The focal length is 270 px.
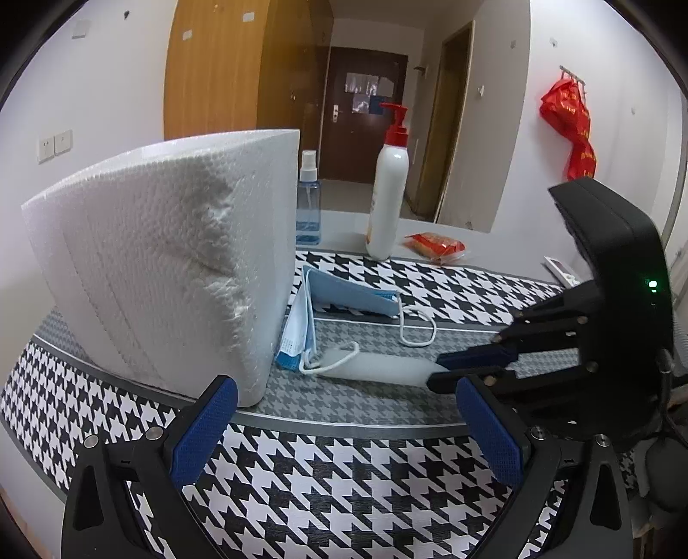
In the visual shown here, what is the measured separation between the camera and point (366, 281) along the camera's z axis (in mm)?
303

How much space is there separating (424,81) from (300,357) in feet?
11.544

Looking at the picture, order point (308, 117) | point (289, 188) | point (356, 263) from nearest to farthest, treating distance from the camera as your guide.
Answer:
point (289, 188) → point (356, 263) → point (308, 117)

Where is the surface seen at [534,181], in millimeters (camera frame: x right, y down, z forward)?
(984, -613, 1023)

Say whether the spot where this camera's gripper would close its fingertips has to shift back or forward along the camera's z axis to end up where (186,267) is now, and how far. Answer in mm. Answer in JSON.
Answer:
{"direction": "back", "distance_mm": 37}

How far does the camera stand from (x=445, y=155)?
2.277 m

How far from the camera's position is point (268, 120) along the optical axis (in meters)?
1.177

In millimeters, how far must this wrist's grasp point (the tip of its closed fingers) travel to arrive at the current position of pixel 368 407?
68

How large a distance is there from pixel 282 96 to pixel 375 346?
5.796 feet

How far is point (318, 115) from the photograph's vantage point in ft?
9.187

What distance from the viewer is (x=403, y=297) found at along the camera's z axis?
287 millimetres

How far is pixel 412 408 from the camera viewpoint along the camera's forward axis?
0.181 metres

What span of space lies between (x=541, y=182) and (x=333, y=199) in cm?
221.0

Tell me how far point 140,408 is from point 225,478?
0.297ft

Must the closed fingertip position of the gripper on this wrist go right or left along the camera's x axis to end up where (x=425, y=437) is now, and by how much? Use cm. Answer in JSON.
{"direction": "right", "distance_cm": 5.5}

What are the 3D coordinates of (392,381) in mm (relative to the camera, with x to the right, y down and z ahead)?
(34, 60, 185)

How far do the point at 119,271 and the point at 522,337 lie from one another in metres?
0.233

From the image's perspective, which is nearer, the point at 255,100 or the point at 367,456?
the point at 367,456

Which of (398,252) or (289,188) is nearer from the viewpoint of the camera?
(289,188)

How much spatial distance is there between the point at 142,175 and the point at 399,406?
0.203m

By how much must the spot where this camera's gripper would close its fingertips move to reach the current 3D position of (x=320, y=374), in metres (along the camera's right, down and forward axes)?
(-0.019, 0.021, 0.061)

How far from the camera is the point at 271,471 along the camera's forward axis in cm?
13.4

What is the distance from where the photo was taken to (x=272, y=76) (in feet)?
3.395

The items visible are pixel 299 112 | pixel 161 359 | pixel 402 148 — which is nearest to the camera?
pixel 161 359

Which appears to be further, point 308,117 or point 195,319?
point 308,117

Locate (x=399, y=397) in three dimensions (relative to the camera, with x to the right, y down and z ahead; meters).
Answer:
(0.040, 0.075, 0.188)

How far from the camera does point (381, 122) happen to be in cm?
300.6
